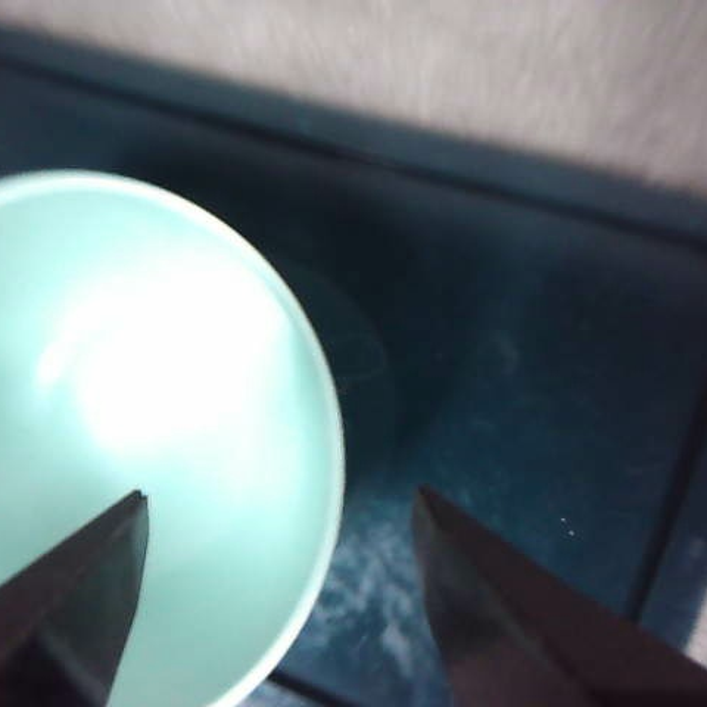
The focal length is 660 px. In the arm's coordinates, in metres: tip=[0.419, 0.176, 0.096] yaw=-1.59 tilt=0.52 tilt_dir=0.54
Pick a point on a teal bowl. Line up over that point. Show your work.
Teal bowl: pixel (67, 342)
Where the gripper would land: (341, 475)
Gap right in the picture ≈ -0.077 m
Gap up in the picture ≈ 0.036 m
Picture right, in the arm's axes = (cos(yaw), sin(yaw)) = (cos(-1.59), sin(-1.59)) = (-0.019, -1.000)
Picture up, in the arm's axes = (-sin(yaw), cos(yaw)) = (1.000, -0.019)
Move = gap right * picture right + gap up * picture up = -0.077 * (-0.019, -1.000) + 0.036 * (1.000, -0.019) = (0.037, 0.076) m
New position = tip + move = (0.419, 0.176) + (0.037, 0.076) = (0.456, 0.252) m
Length of the move = sqrt(0.037^2 + 0.076^2) = 0.085 m
Lined up to begin with (within 0.02 m)? 0.085 >= 0.02, so no
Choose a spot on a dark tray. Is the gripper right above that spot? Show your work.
Dark tray: pixel (522, 315)
Where the gripper would land: (341, 475)
Gap right in the picture ≈ 0.046 m
Gap up in the picture ≈ 0.043 m
Picture right, in the arm's axes = (cos(yaw), sin(yaw)) = (cos(-1.59), sin(-1.59)) = (-0.019, -1.000)
Picture up, in the arm's axes = (-sin(yaw), cos(yaw)) = (1.000, -0.019)
Move = gap right * picture right + gap up * picture up = 0.046 * (-0.019, -1.000) + 0.043 * (1.000, -0.019) = (0.042, -0.047) m
New position = tip + move = (0.419, 0.176) + (0.042, -0.047) = (0.461, 0.129) m
Length of the move = sqrt(0.042^2 + (-0.047)^2) = 0.063 m
Lined up (within 0.02 m)? 0.063 >= 0.02, so no
